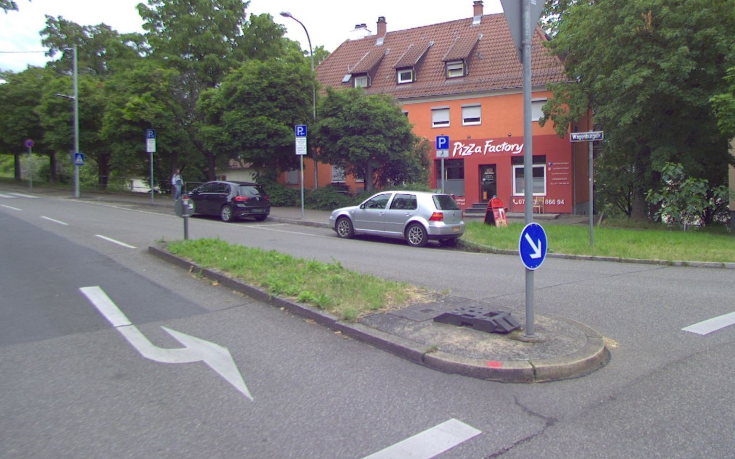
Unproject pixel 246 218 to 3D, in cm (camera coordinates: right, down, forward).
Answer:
(-466, -42, 2044)

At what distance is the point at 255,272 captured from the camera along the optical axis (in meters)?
7.56

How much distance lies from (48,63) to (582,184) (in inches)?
1513

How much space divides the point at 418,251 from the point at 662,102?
13.3 m

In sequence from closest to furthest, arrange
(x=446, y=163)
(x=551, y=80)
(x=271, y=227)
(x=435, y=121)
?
(x=271, y=227) → (x=551, y=80) → (x=435, y=121) → (x=446, y=163)

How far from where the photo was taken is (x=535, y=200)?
25.9 meters

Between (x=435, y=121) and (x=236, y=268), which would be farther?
(x=435, y=121)

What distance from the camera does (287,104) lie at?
23.2 m

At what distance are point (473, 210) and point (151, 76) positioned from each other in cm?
1731

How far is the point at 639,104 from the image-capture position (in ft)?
59.0

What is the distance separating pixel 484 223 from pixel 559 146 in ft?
34.6

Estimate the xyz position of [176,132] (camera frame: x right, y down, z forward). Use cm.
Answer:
(-961, -473, 2646)

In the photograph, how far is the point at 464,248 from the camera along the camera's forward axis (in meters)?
13.2

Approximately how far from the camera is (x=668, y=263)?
1082 cm

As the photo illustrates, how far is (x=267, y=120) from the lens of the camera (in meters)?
22.9

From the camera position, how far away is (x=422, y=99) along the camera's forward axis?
93.7ft

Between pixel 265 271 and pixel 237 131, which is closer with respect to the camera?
pixel 265 271

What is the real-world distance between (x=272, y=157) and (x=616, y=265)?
1748 centimetres

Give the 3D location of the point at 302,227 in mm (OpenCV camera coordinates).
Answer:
(-2178, -97, 17965)

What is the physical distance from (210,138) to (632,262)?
63.5 feet

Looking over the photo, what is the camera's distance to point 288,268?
25.6 ft

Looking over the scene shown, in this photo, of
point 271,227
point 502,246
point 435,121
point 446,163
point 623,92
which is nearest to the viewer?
point 502,246

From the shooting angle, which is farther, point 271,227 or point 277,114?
point 277,114
